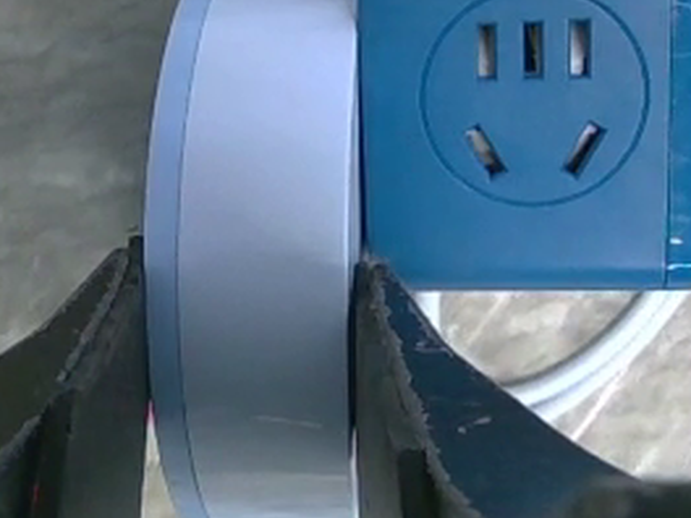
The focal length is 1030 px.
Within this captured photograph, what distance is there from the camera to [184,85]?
13.8cm

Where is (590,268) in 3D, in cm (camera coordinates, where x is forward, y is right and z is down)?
(14.8, 3.5, 0.1)

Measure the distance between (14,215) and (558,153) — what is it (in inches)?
4.78

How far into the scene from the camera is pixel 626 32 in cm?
13.8

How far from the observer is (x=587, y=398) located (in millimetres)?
363

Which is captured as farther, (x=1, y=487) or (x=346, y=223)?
(x=346, y=223)

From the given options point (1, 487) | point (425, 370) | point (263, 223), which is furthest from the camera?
point (263, 223)

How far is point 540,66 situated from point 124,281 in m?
0.06

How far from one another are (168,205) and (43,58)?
8.1cm

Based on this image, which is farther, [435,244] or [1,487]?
[435,244]

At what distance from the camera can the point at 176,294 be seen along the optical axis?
136 millimetres

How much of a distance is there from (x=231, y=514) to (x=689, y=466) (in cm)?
31.7

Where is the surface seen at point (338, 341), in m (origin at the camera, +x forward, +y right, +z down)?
(0.137, -0.001, 0.011)

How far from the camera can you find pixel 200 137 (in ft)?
0.45

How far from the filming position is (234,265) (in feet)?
0.44

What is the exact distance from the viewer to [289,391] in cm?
13.9

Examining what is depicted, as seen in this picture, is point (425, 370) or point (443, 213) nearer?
point (425, 370)

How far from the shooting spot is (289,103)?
137 millimetres

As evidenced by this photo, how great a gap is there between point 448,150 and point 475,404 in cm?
5.8

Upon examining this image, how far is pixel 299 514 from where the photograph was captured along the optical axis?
15.4cm

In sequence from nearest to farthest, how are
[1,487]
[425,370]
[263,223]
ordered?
[1,487] → [425,370] → [263,223]

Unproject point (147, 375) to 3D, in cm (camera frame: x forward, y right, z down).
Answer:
(12.4, -2.4, 1.4)

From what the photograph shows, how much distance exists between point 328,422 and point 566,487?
2.72 inches
